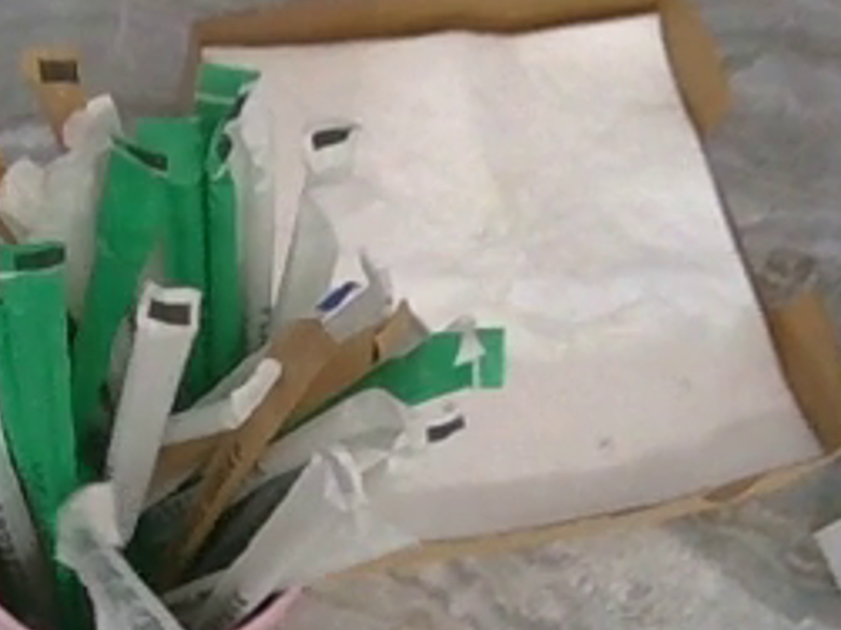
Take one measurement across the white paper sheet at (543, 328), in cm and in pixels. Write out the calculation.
Real size ≈ 19.8 cm
Edges: (435, 37), (611, 508)
Apparent size = √((611 - 435)² + (508 - 37)²) = 503 px
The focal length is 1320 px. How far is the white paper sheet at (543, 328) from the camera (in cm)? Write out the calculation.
Distance = focal length × real size / apparent size = 1320 × 19.8 / 503 = 52.0 cm
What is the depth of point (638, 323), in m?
0.501
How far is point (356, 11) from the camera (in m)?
0.526
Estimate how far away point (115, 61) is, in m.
0.553
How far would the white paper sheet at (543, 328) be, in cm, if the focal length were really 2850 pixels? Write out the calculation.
Distance = focal length × real size / apparent size = 2850 × 19.8 / 503 = 112.2 cm
